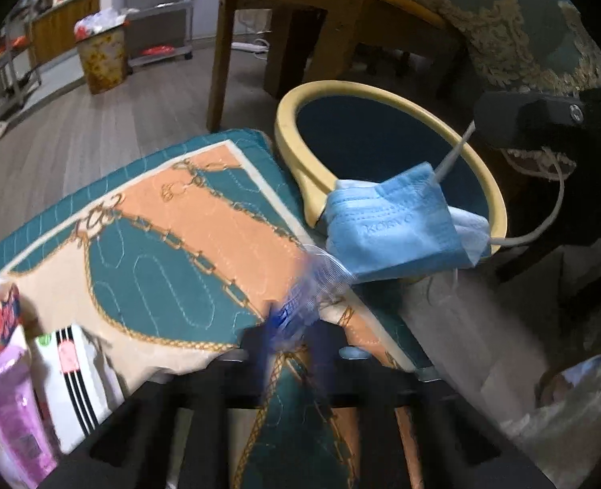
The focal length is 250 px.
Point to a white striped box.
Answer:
[74,378]

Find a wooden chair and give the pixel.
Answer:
[279, 33]

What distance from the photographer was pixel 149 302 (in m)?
0.121

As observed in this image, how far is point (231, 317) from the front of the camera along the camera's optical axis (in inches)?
5.03

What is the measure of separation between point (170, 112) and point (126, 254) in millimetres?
666

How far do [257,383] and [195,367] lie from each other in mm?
60

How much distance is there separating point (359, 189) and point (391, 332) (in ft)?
0.289

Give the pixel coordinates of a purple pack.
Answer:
(18, 414)

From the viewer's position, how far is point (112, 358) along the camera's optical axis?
99 millimetres

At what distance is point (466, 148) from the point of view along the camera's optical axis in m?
0.249

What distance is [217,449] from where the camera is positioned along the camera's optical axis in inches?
1.63

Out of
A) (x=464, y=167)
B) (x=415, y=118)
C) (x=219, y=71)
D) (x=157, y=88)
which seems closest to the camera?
(x=464, y=167)

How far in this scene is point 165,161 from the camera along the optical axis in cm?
17.1

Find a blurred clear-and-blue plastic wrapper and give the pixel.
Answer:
[315,286]

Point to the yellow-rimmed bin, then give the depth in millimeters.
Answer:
(291, 113), 188 millimeters

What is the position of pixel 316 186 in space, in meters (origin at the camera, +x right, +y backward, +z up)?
(0.010, -0.152, 0.037)

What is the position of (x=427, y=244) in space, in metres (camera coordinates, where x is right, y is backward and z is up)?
(0.056, -0.099, 0.000)

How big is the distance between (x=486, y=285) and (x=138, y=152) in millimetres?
928

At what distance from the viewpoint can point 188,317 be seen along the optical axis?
0.402 ft

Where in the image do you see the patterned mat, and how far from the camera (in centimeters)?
(166, 230), 14.5 centimeters

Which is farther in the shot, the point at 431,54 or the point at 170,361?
the point at 431,54

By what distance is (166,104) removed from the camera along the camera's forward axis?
0.611 meters

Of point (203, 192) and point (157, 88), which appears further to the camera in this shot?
point (157, 88)
